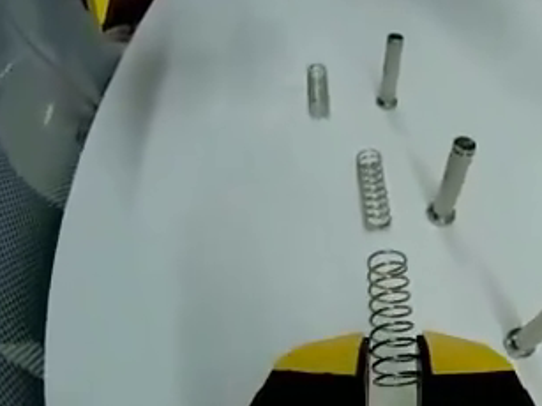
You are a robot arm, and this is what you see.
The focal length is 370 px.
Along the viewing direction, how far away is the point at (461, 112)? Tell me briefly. The camera sees the point at (461, 112) at a depth of 25.1 centimetres.
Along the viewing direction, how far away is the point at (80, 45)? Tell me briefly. The camera sees the point at (80, 45) at a depth of 32.6 centimetres.
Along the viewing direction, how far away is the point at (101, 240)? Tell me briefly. The camera sees the point at (101, 240) at a depth of 21.7 centimetres.
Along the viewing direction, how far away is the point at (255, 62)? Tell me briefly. The camera sees the point at (255, 62) at a depth of 32.1 centimetres.
